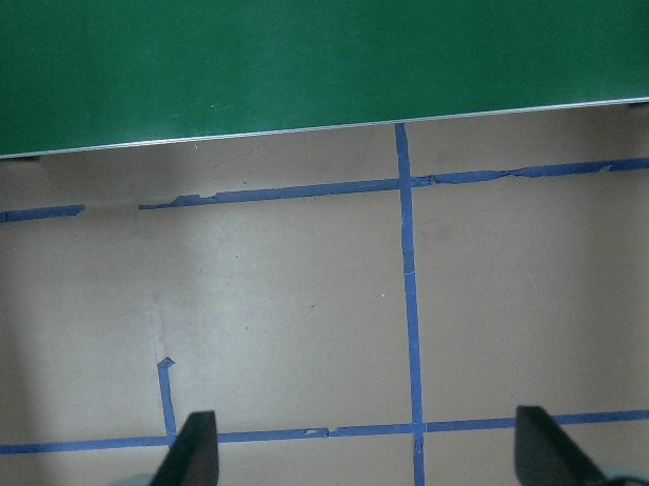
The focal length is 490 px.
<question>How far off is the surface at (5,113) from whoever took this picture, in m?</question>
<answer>0.384m.</answer>
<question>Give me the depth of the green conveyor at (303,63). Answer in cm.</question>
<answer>36.8cm.</answer>
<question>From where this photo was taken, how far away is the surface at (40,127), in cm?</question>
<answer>38.4cm.</answer>
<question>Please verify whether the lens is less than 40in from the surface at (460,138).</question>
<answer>Yep.</answer>
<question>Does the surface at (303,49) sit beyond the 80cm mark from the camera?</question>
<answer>Nope.</answer>
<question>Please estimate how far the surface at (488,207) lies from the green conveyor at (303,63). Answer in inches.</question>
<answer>8.3in.</answer>
